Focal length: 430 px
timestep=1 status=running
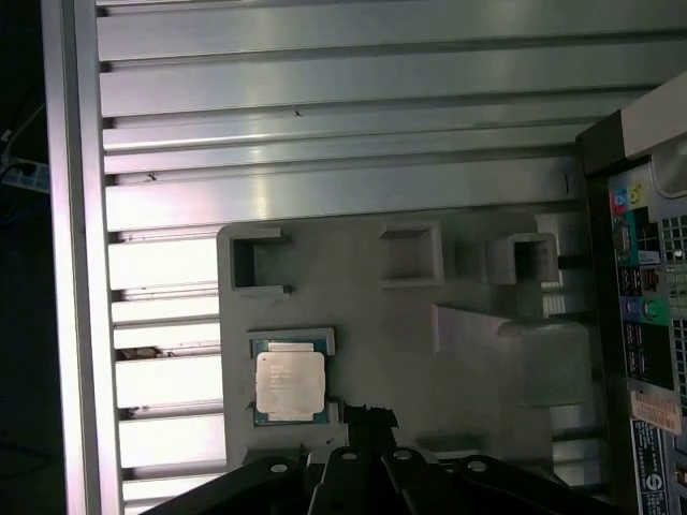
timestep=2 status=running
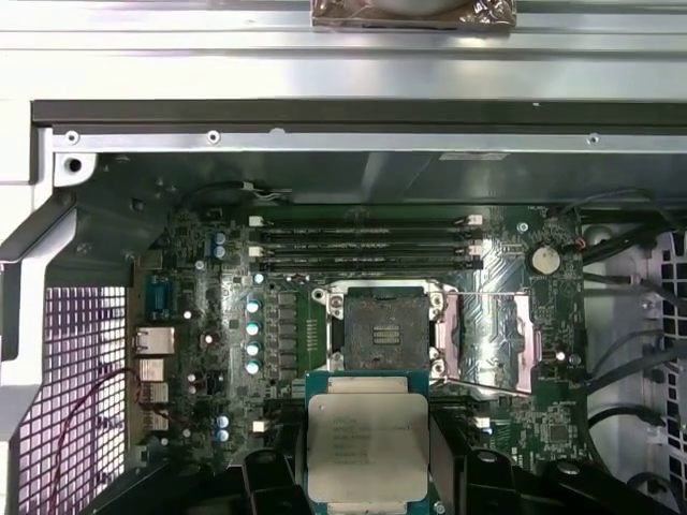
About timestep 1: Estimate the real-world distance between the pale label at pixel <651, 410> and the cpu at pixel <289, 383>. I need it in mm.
222 mm.

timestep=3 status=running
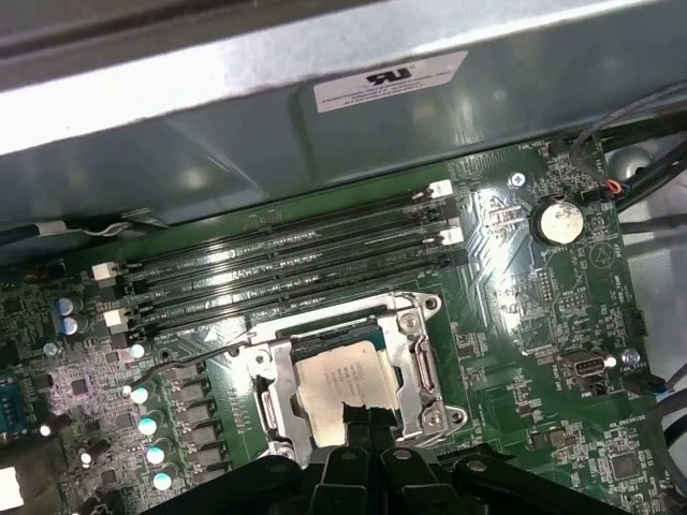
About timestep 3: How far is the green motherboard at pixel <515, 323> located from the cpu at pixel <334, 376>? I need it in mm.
89 mm.

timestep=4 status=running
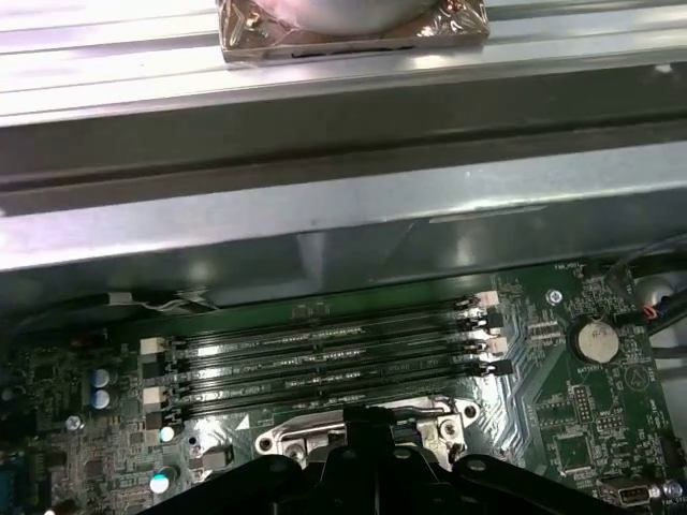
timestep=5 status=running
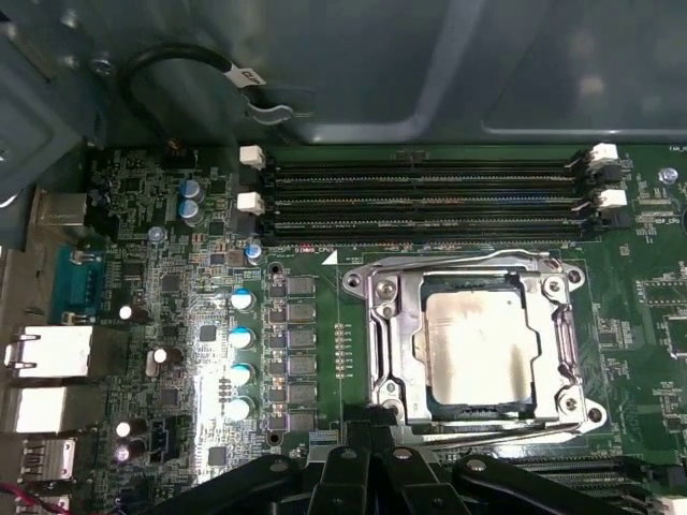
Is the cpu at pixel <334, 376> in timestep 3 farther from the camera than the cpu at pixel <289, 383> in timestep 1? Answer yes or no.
No.

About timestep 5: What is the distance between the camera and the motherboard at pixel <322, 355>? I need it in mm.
172 mm.

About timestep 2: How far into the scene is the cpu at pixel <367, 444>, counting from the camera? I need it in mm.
150 mm.

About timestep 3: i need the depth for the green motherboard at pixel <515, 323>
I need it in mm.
201 mm.

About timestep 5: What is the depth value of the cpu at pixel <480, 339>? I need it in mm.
167 mm.

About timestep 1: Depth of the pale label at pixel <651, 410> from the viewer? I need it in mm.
257 mm.

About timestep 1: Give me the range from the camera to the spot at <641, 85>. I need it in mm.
303 mm.

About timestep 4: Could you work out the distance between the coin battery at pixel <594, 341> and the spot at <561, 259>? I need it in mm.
42 mm.

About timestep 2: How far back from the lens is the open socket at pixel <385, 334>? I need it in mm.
296 mm.

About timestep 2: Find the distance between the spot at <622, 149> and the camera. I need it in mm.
156 mm.

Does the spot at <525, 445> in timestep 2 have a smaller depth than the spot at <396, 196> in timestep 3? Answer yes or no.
No.

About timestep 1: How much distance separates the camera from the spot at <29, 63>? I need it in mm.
1116 mm.

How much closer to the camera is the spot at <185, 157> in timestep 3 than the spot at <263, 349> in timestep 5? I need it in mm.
67 mm.

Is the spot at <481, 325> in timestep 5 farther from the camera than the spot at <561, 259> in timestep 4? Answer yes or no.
No.

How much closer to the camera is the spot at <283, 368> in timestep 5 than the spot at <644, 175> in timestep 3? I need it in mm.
39 mm.

